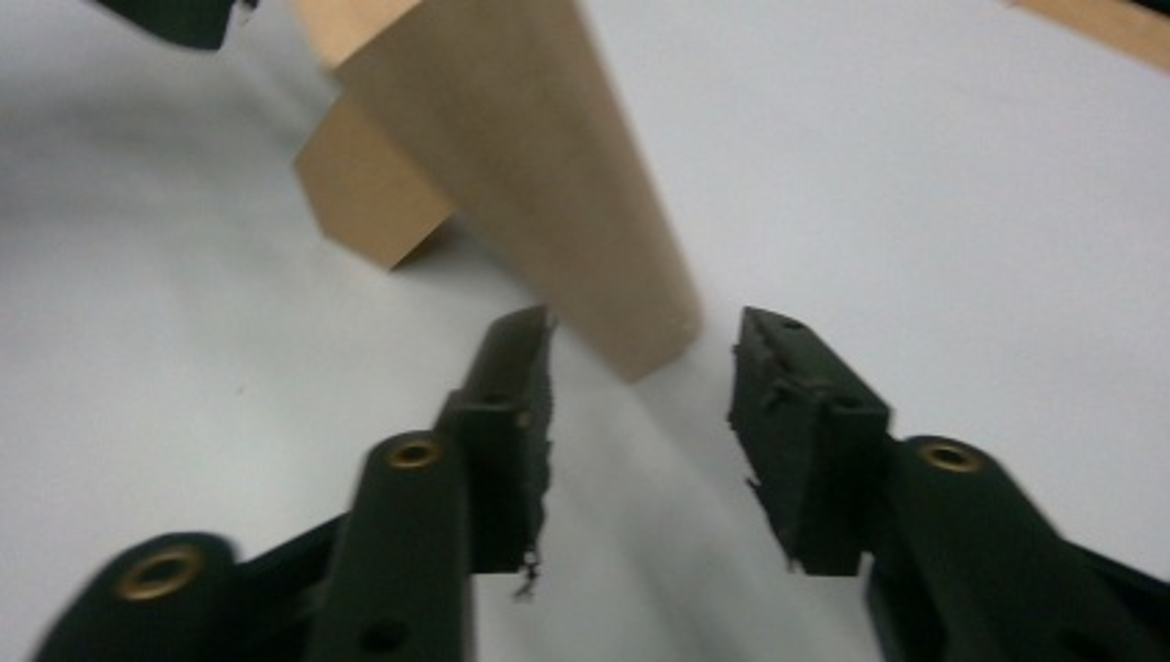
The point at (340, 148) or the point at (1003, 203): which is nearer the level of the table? the point at (1003, 203)
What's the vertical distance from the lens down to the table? 147 millimeters
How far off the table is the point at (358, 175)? 30 millimeters
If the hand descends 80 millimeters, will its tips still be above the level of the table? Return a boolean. false
